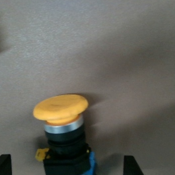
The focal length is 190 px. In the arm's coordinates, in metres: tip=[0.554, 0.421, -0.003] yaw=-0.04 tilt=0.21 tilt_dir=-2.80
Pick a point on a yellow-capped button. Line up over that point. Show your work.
Yellow-capped button: at (65, 142)
Going straight down, the gripper lands at: (69, 160)
Error right in the image ≈ 0.005 m, ignoring height (the point only appears left of the landing spot because of the viewpoint)
Error up in the image ≈ 0.030 m
Image right, in the arm's axes = (cos(yaw), sin(yaw)) = (cos(-0.04), sin(-0.04)) = (0.999, -0.040)
Image up, in the arm's axes = (-sin(yaw), cos(yaw)) = (0.040, 0.999)
Move = error right · image right + error up · image up = 0.005 · (0.999, -0.040) + 0.030 · (0.040, 0.999) = (0.006, 0.030) m
New position = tip + move = (0.554, 0.421) + (0.006, 0.030) = (0.560, 0.451) m
Length of the move = √(0.006² + 0.030²) = 0.031 m
Already lined up (within 0.02 m)? 0.031 ≥ 0.02, so no
